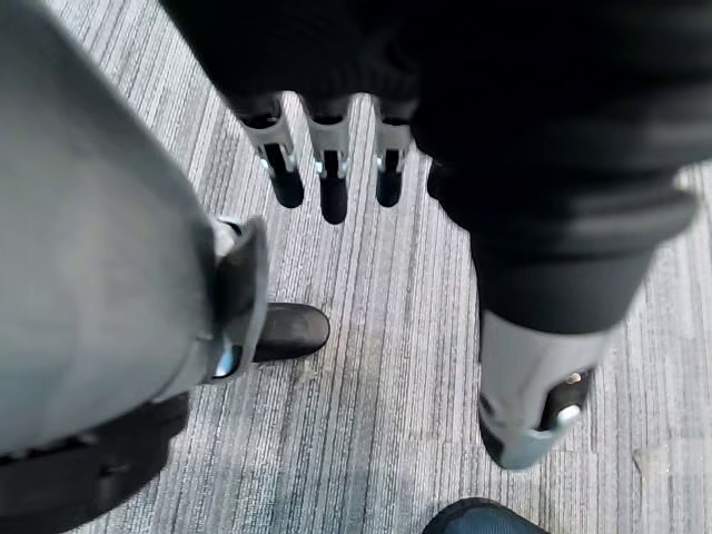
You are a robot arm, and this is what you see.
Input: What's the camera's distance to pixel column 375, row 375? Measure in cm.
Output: I'd estimate 39.6 centimeters.
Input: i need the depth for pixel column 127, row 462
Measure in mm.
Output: Depth: 81 millimeters.
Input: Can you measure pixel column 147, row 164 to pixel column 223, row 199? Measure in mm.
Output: approx 356 millimeters
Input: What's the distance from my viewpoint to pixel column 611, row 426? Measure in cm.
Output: Pixel column 611, row 426 sits about 44.8 centimeters away.
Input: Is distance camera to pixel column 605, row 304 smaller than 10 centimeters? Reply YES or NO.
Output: YES.
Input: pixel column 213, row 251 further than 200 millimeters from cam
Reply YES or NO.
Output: NO.
